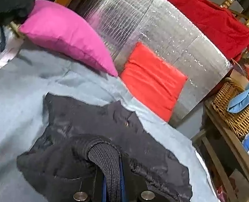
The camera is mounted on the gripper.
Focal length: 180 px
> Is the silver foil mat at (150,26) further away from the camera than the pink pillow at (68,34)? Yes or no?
Yes.
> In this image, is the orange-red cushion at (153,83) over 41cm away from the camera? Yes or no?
Yes.
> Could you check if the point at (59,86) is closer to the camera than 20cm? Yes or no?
No.
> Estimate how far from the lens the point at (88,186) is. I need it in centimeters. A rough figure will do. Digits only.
8
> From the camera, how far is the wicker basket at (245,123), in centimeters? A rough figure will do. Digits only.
85
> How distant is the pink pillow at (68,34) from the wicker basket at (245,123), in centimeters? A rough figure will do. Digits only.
100
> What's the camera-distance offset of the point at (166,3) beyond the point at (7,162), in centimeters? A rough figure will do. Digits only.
67
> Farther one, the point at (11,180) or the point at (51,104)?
point at (51,104)
